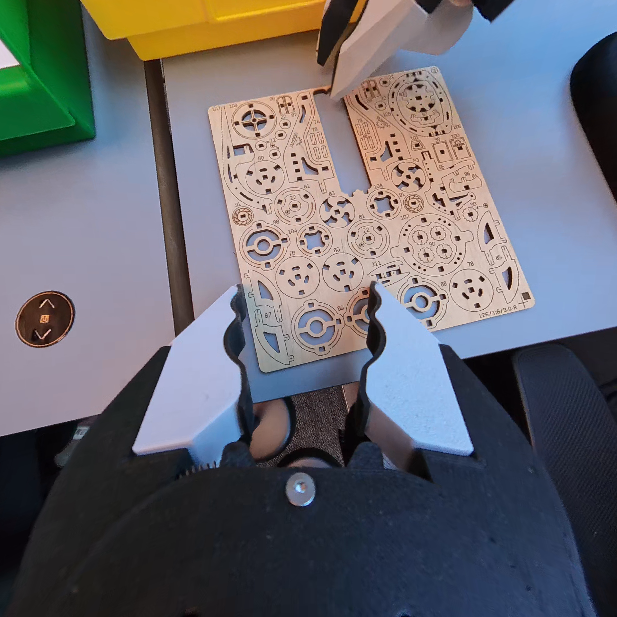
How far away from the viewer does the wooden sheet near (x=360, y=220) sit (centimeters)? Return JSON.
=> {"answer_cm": 16.3}
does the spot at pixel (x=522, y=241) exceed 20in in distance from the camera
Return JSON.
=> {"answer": false}
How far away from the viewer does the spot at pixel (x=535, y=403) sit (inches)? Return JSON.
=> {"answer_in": 9.5}
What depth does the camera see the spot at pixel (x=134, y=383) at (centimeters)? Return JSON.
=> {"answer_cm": 7.7}
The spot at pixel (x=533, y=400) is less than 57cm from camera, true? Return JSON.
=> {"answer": true}
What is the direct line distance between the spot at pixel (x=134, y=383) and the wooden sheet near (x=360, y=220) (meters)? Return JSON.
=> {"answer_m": 0.144}
